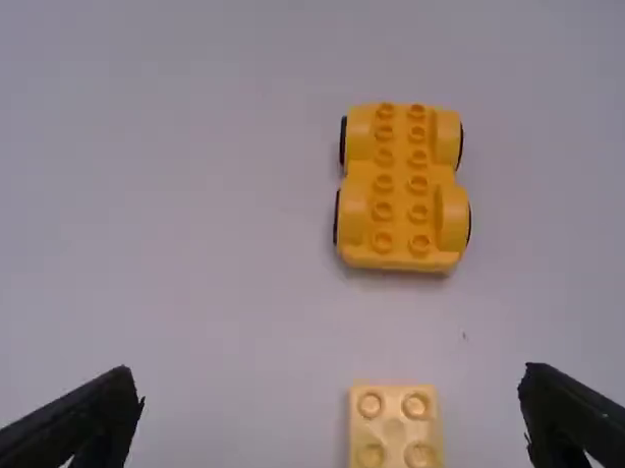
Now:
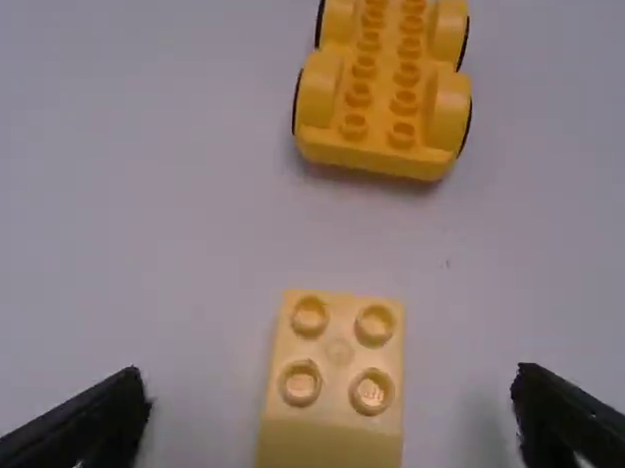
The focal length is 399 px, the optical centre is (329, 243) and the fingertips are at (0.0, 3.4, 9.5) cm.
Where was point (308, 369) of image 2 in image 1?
[376, 445]
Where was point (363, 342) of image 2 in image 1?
[410, 419]
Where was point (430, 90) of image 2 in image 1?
[437, 201]
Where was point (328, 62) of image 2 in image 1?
[358, 188]
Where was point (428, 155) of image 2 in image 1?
[441, 257]
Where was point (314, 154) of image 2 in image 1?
[353, 261]
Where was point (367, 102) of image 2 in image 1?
[390, 217]
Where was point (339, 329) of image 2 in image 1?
[392, 411]
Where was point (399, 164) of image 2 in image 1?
[420, 266]
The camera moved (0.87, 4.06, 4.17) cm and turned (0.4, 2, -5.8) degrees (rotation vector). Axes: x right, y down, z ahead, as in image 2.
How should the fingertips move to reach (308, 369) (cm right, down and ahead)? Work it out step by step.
Match in image 1: (376, 445)
Lens distortion: small
With the camera's turn undone = (376, 445) rotated by (-0.4, -2, 5.8) degrees = (341, 451)
Shift in y = 451 - 369 = 82 px
Pixels from centre = 451 - 243 = 208 px
Depth = (focal length * move down - pixels from centre * move ahead) / shift = (399 * 4.06 - 208 * 4.17) / 82 = (1619.94 - 867.36) / 82 = 752.58 / 82 = 9.2 cm
Right of the camera = (x - centre x) * depth / focal length = (308 - 329) * 9.2 / 399 = -0.5 cm
Down from the camera = (y - centre y) * depth / focal length = (369 - 243) * 9.2 / 399 = 2.9 cm
Offset = (right, down, depth) - fingertips = (-0.5, 2.9, 9.2) - (0.0, 3.4, 9.5) = (-0.5, -0.5, -0.3) cm
Between the fingers? yes
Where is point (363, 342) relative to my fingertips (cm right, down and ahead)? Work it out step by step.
Match in image 1: (410, 419)
Lens distortion: small
With the camera's turn undone = (410, 419) rotated by (-0.4, -2, 5.8) degrees = (378, 428)
Shift in y = 428 - 342 = 86 px
Pixels from centre = 428 - 243 = 185 px
Depth = (focal length * move down - pixels from centre * move ahead) / shift = (399 * 4.06 - 185 * 4.17) / 86 = (1619.94 - 771.45) / 86 = 848.49 / 86 = 9.9 cm
Right of the camera = (x - centre x) * depth / focal length = (363 - 329) * 9.9 / 399 = 0.8 cm
Down from the camera = (y - centre y) * depth / focal length = (342 - 243) * 9.9 / 399 = 2.5 cm
Offset = (right, down, depth) - fingertips = (0.8, 2.5, 9.9) - (0.0, 3.4, 9.5) = (0.8, -0.9, 0.4) cm
Between the fingers? maybe
